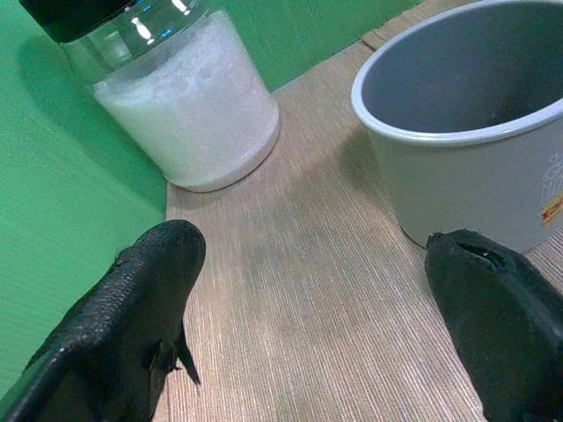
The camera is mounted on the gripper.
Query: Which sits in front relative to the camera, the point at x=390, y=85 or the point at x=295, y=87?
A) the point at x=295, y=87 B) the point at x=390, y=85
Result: B)
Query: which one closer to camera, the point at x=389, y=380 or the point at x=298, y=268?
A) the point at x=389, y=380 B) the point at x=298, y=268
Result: A)
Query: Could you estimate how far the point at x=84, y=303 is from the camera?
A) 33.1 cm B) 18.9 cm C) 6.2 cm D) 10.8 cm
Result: C)
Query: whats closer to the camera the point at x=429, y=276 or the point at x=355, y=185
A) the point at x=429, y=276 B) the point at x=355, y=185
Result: A)
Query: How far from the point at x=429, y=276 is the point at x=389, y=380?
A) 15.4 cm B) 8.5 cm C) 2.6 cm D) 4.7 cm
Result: B)
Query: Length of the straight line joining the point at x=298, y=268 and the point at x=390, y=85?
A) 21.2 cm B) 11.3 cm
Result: B)
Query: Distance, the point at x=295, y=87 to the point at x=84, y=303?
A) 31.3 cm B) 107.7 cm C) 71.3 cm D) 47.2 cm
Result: A)
